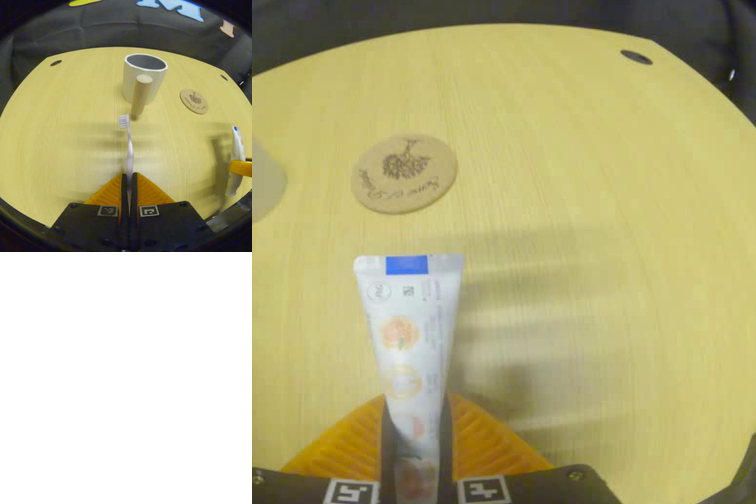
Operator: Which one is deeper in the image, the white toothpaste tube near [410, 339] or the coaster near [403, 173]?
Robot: the coaster
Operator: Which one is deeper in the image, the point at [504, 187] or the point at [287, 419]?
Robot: the point at [504, 187]
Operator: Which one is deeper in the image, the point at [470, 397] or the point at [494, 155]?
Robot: the point at [494, 155]
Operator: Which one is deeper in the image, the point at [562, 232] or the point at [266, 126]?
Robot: the point at [266, 126]
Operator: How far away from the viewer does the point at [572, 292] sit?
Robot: 213 mm
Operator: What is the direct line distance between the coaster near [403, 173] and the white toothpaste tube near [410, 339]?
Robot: 196 mm
